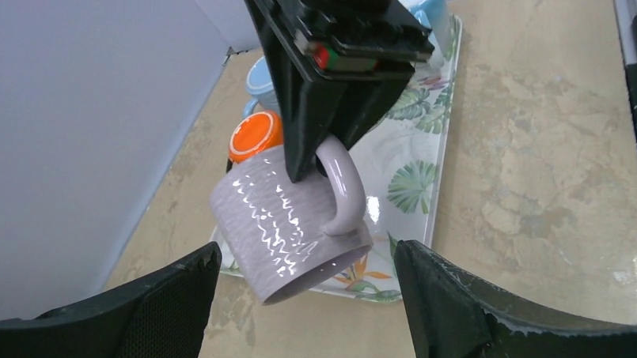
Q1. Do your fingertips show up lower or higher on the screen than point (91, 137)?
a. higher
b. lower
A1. b

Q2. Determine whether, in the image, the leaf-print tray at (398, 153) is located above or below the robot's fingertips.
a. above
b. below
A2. a

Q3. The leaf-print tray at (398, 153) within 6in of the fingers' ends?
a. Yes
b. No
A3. b

